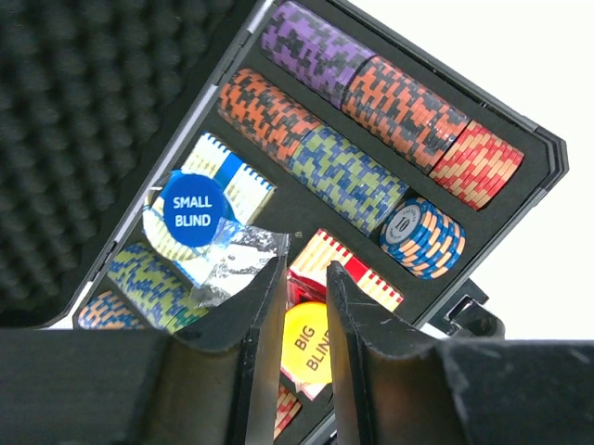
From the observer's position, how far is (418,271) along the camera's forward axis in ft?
0.693

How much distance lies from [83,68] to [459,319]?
0.265 meters

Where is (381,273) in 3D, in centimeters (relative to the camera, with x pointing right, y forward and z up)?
(4.9, 22.3, -3.1)

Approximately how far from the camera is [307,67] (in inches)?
8.68

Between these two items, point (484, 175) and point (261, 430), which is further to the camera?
point (484, 175)

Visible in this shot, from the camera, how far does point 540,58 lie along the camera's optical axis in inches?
9.28

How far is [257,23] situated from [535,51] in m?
0.186

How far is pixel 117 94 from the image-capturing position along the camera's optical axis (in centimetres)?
22.7

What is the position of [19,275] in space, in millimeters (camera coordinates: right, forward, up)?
(-206, 262, -39)

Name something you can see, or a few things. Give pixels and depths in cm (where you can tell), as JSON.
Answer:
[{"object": "blue-striped card box", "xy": [227, 171], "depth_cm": 24.4}, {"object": "red-striped card box", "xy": [357, 273]}]

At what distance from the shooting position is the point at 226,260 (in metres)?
0.242

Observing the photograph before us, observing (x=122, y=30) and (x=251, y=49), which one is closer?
(x=122, y=30)

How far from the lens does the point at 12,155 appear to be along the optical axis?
208 mm

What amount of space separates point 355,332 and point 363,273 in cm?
14.4

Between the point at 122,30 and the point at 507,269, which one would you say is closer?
the point at 122,30

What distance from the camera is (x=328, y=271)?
12.8 centimetres

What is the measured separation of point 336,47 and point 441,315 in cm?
17.1

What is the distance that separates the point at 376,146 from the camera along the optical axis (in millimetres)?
221
